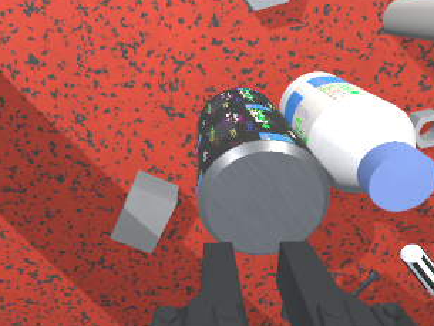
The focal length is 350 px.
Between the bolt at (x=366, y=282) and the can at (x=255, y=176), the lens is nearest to the can.
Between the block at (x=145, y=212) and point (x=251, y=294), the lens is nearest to the block at (x=145, y=212).
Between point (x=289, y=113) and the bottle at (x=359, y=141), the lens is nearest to the bottle at (x=359, y=141).
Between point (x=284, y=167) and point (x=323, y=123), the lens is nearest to point (x=284, y=167).
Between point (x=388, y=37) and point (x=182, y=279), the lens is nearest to point (x=388, y=37).
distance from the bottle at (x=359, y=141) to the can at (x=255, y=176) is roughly 6 centimetres
